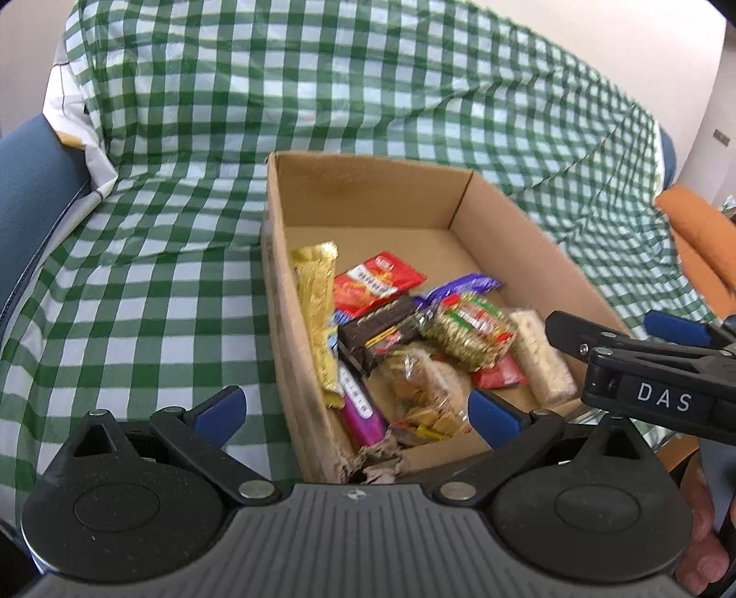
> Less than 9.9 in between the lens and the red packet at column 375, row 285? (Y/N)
N
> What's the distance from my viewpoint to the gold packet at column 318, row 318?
The depth is 9.6 in.
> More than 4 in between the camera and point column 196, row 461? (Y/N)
N
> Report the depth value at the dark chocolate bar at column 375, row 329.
I'd say 12.0 in.
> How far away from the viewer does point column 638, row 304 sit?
21.8 in, roughly.
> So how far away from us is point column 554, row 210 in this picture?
Roughly 28.5 in.
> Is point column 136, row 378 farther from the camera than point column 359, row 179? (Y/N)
N
